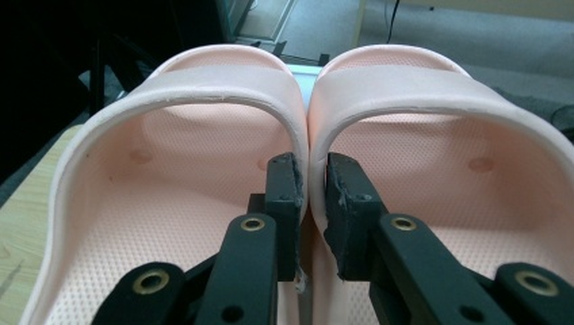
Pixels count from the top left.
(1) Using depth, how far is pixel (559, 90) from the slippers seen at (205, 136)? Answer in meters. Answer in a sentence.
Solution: In the real scene, pixel (559, 90) and the slippers seen at (205, 136) are separated by 1.774 meters, point to point.
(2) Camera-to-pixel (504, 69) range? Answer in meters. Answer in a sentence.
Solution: Looking through the camera, pixel (504, 69) is about 1.433 meters away.
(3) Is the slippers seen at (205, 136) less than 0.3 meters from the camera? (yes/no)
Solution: yes
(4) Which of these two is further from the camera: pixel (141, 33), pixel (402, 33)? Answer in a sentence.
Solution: Measured from the camera, the farther of pixel (141, 33) and pixel (402, 33) is pixel (402, 33).
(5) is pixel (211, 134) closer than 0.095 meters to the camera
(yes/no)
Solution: no
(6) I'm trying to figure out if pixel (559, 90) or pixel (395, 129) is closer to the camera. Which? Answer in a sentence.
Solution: When pixel (559, 90) and pixel (395, 129) are compared by distance to the camera, the closer is pixel (395, 129).
